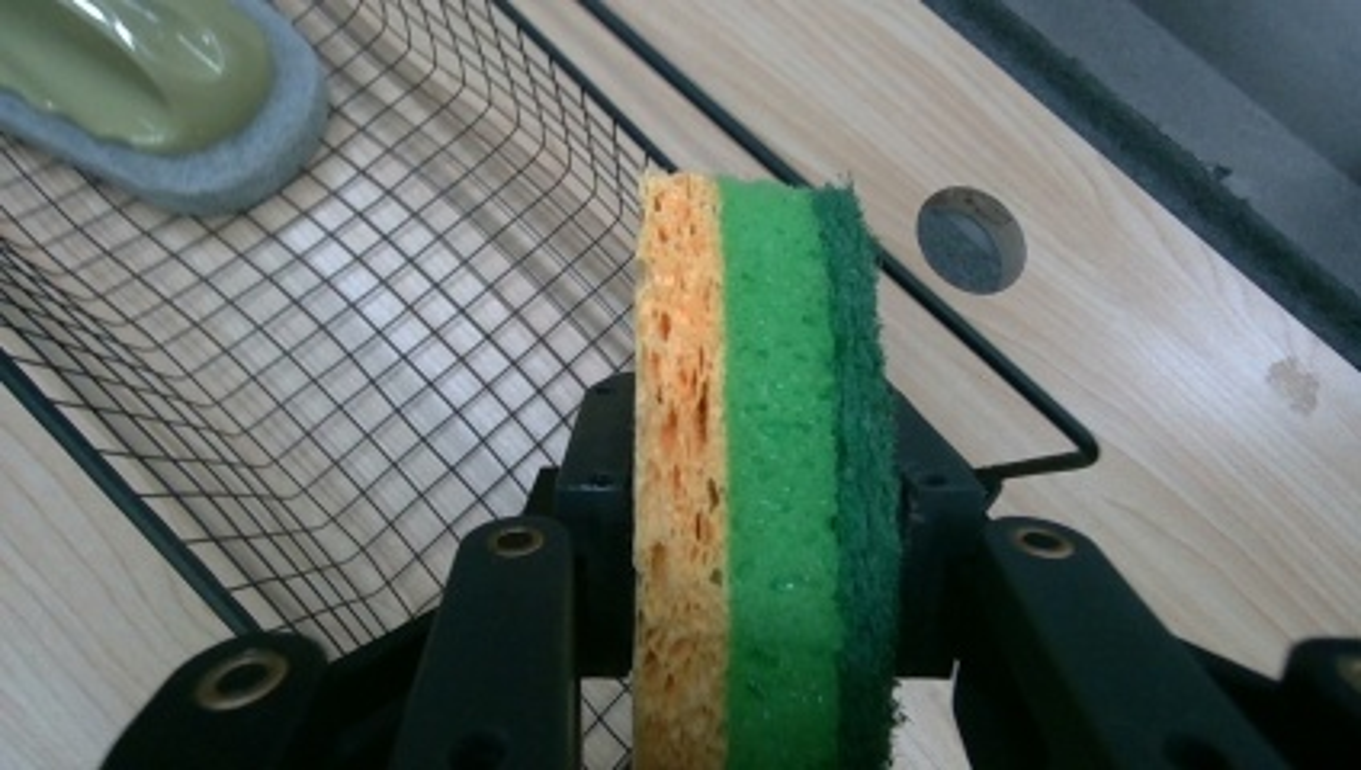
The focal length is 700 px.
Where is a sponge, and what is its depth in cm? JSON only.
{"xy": [768, 553], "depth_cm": 6.6}
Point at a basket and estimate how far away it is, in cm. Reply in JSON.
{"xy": [303, 367], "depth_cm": 23.2}
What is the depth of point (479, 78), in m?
0.272
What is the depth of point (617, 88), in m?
0.283
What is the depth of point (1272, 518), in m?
0.277
